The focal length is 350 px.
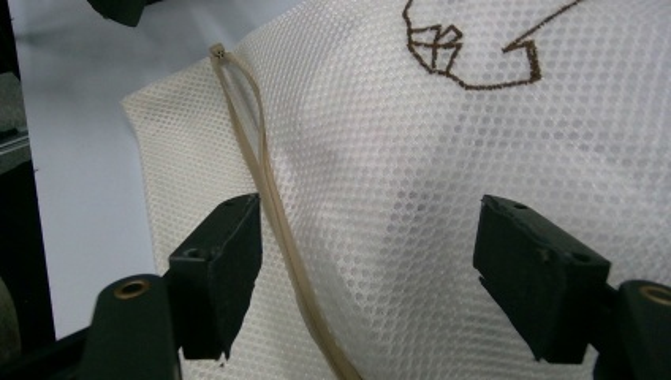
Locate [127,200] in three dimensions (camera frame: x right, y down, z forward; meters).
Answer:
(-0.133, 0.007, 0.219)

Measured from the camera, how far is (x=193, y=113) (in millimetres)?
242

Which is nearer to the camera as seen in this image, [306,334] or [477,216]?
[477,216]

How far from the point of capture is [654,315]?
0.056 metres

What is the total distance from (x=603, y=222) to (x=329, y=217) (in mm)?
97

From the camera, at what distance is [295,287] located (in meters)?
0.171

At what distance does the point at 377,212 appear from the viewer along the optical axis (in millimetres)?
139

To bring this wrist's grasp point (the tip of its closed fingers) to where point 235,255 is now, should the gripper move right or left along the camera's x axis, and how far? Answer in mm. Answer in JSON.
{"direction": "left", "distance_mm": 31}

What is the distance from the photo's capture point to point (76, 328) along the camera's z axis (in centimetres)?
18.0

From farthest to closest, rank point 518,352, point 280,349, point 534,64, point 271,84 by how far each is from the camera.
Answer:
point 271,84 → point 280,349 → point 534,64 → point 518,352

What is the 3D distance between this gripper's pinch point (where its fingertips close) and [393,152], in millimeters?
38

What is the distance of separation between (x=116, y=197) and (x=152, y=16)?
0.197 m

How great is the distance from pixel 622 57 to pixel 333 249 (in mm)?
129

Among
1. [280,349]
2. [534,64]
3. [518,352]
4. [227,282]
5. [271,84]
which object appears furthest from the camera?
[271,84]

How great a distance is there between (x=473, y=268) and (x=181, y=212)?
0.169m

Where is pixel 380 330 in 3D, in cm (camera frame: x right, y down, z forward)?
(1.8, 5.6, 13.6)

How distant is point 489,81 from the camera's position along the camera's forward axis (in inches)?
5.29

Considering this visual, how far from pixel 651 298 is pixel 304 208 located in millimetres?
123

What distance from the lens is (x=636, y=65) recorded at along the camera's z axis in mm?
121

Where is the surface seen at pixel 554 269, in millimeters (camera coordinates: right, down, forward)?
(45, 17, 70)

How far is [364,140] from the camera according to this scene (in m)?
0.147

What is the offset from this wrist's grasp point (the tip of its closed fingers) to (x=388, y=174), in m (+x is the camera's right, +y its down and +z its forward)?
(0.013, -0.012, 0.027)

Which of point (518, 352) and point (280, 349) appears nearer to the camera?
point (518, 352)

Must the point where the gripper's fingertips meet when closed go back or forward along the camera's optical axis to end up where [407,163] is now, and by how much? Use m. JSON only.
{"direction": "forward", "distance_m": 0.024}

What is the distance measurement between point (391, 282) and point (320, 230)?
0.038 m

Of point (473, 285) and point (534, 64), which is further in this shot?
point (534, 64)

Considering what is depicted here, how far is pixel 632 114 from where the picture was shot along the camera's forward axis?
4.68 inches
